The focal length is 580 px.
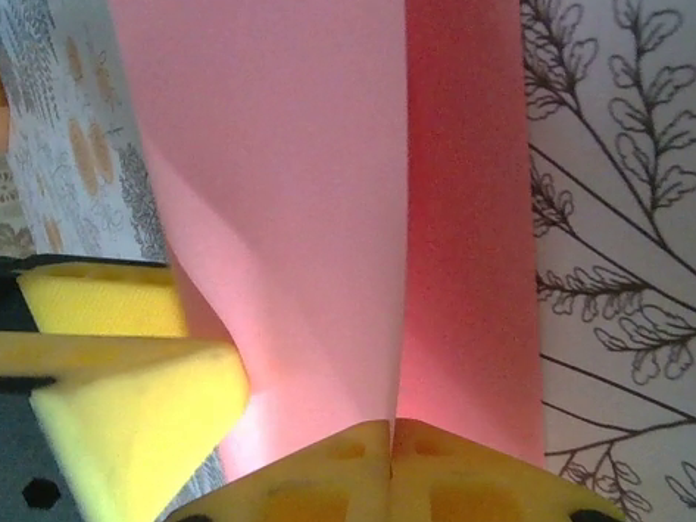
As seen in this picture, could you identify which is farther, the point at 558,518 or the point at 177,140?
the point at 177,140

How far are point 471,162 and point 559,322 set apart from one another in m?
0.025

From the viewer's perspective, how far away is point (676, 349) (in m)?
0.063

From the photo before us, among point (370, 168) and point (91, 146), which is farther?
point (91, 146)

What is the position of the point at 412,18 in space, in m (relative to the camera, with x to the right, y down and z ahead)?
(0.009, -0.034, 0.078)

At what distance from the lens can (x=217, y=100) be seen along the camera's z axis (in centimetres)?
11.6

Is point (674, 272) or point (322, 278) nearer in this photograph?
point (674, 272)

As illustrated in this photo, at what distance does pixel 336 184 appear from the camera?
0.097m

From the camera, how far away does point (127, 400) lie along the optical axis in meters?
0.106

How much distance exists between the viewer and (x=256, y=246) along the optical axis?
120 millimetres

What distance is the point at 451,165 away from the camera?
8.1 cm

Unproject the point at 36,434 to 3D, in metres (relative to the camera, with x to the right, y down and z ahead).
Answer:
(-0.051, 0.028, 0.098)

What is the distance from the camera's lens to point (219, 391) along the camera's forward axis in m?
0.121

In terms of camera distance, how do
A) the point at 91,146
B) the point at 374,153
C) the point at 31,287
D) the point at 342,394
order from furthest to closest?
1. the point at 91,146
2. the point at 31,287
3. the point at 342,394
4. the point at 374,153

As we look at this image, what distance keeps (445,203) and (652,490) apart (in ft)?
0.153

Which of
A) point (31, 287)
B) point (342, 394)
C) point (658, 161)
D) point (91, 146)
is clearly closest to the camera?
point (658, 161)

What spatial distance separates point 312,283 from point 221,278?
0.105ft

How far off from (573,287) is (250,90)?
68 mm

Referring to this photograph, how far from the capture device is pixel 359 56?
0.085m

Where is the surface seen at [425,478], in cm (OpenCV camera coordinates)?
(1.0, 2.7, 7.2)

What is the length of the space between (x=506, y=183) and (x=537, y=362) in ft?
0.086

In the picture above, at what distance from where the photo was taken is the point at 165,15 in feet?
0.406

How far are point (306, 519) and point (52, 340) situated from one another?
7.2 cm
